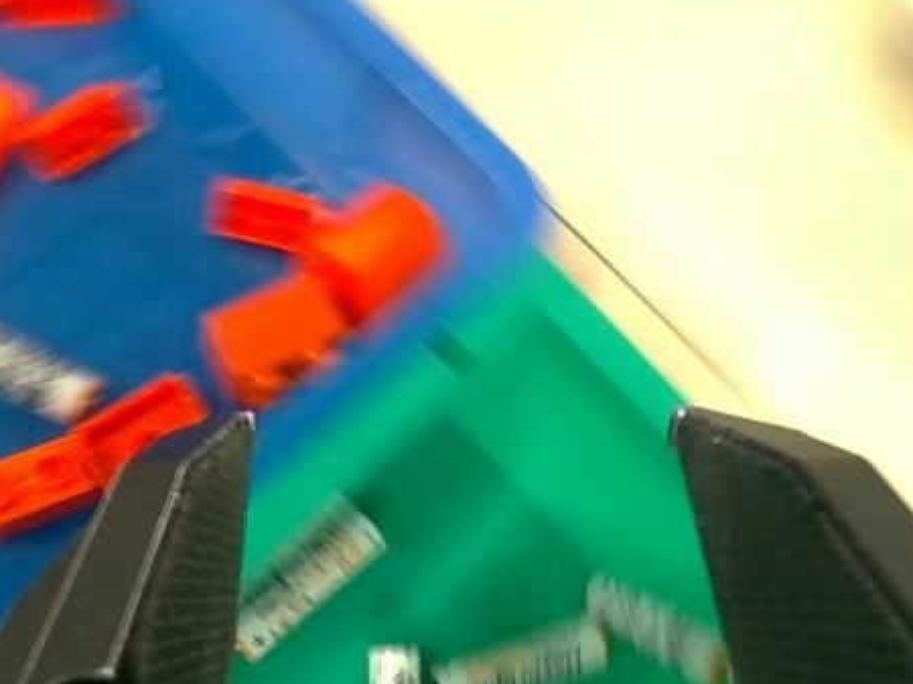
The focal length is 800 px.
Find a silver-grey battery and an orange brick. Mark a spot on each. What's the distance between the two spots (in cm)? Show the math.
Silver-grey battery: pixel (496, 676), depth ≈ 20.3 cm
Orange brick: pixel (39, 484), depth ≈ 19.8 cm
Difference across the image ≈ 12.4 cm
Depth difference = 20.3 - 19.8 = 0.5 cm
Total distance = √(difference across the image² + depth difference²) = √(12.4² + 0.5²) = 12.4 cm
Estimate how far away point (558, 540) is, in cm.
21.5
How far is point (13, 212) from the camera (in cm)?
23.4
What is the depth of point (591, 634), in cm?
20.7
